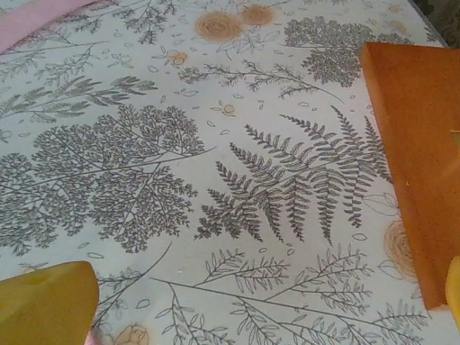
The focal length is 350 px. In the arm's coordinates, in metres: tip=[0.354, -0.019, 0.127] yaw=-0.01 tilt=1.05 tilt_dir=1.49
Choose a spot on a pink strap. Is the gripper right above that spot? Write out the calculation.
Pink strap: at (50, 11)
Where the gripper would land: (244, 334)
Error right in the picture ≈ -0.168 m
Error up in the picture ≈ 0.233 m
Picture right, in the arm's axes = (cos(yaw), sin(yaw)) = (cos(-0.01), sin(-0.01)) = (1.000, -0.010)
Picture up, in the arm's axes = (-sin(yaw), cos(yaw)) = (0.010, 1.000)
Move = error right × picture right + error up × picture up = -0.168 × (1.000, -0.010) + 0.233 × (0.010, 1.000) = (-0.166, 0.235) m
New position = tip + move = (0.354, -0.019) + (-0.166, 0.235) = (0.188, 0.216) m
Distance to move = √((-0.166)² + 0.235²) = 0.288 m
Lined up (within 0.02 m)? 0.288 ≥ 0.02, so no
